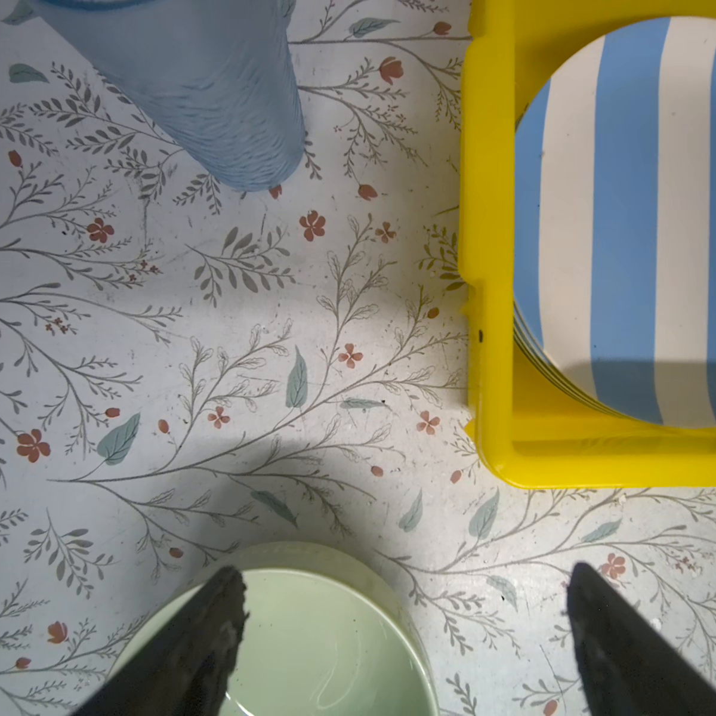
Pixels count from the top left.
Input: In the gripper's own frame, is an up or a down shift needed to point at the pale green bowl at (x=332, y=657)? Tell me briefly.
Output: It's down in the gripper's frame.
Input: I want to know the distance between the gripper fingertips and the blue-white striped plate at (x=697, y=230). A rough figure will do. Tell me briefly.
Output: About 23 cm.
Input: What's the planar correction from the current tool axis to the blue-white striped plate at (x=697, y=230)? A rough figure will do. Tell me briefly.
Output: You'd move 16 cm right and 5 cm up.
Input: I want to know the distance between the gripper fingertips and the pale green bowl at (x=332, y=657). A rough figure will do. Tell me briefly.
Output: About 20 cm.
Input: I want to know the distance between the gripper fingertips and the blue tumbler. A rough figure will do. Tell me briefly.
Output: About 17 cm.
